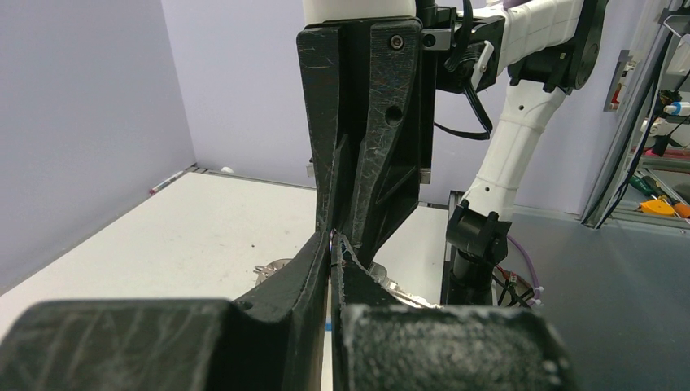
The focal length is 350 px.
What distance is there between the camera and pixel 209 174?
3.276ft

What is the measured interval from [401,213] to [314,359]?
0.387 ft

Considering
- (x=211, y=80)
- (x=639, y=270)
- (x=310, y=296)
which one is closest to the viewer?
(x=310, y=296)

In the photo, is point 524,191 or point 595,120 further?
point 524,191

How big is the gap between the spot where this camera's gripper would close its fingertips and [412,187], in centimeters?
7.2

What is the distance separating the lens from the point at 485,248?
1.663 feet

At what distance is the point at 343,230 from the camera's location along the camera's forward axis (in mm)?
169

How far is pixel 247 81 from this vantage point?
0.89 m

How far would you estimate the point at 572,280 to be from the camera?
0.61m

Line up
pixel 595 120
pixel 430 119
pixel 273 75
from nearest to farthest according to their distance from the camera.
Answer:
pixel 430 119
pixel 595 120
pixel 273 75

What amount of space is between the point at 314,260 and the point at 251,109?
878 millimetres

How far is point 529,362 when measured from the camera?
30 mm

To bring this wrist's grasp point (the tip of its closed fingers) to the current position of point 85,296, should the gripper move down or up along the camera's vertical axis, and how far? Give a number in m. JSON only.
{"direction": "down", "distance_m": 0.144}

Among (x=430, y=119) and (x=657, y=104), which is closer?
(x=430, y=119)

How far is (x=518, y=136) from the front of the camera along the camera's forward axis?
47.9 centimetres

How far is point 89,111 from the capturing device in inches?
28.29

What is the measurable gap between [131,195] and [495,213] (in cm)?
82.1

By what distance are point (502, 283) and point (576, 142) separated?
1.177ft

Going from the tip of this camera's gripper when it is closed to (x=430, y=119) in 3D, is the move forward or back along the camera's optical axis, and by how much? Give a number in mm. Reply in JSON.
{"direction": "forward", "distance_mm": 51}

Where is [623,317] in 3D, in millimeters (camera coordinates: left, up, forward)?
(-438, -183, 543)

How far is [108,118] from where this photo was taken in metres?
0.76

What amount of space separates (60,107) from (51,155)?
3.67 inches

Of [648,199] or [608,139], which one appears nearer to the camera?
[608,139]

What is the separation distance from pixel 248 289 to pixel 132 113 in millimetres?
539

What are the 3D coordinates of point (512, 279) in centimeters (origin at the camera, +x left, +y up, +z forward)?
(-29.5, -13.9, 60.9)

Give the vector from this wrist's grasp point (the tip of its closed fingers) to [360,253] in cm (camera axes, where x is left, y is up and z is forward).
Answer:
(-1.3, -0.7, 0.8)

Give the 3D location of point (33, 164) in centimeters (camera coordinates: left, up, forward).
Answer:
(56.6, 6.4, 63.6)
